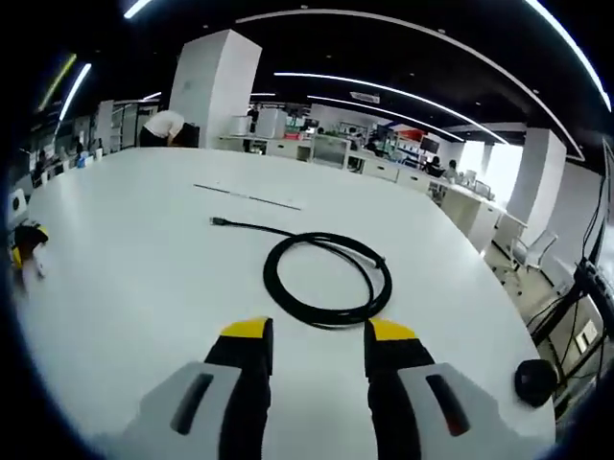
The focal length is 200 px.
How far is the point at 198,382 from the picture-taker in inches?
1.94

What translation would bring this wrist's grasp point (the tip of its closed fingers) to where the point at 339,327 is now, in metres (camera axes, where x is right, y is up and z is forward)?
(0.009, -0.031, 0.049)

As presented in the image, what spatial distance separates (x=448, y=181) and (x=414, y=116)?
11.987 ft

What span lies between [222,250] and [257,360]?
0.206m

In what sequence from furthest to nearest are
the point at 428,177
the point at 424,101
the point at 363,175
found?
the point at 424,101 → the point at 428,177 → the point at 363,175

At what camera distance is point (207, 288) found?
7.23 inches

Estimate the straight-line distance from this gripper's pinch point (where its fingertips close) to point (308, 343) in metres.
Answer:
0.050

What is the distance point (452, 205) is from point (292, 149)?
8.144 feet

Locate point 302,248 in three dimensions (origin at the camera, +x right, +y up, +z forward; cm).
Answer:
(-2.0, -1.9, 28.6)

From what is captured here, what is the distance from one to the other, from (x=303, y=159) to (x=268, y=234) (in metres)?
2.247

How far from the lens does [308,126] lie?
204.29 inches

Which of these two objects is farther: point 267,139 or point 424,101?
point 424,101

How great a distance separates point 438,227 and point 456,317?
0.354m

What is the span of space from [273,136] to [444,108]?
426.8cm

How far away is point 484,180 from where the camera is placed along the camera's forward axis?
13.391 ft

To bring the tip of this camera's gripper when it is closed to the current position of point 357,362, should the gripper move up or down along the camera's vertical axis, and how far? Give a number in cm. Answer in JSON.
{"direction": "down", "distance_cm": 5.2}

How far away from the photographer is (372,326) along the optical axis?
0.306 feet

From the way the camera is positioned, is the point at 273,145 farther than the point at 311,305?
Yes

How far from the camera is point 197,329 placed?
0.140 metres

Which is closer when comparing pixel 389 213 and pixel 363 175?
pixel 389 213

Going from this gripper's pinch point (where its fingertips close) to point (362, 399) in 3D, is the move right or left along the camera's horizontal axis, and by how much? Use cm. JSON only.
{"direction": "right", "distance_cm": 2.3}

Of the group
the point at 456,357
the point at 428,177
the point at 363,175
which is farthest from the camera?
the point at 428,177

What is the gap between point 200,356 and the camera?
0.390 ft

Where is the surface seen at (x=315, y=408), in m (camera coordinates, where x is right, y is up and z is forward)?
(-0.001, -0.122, 0.104)

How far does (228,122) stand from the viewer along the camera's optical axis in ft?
8.613

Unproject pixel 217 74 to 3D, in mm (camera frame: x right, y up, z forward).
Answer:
(-1394, 2247, 1908)

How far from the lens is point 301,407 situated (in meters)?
0.103
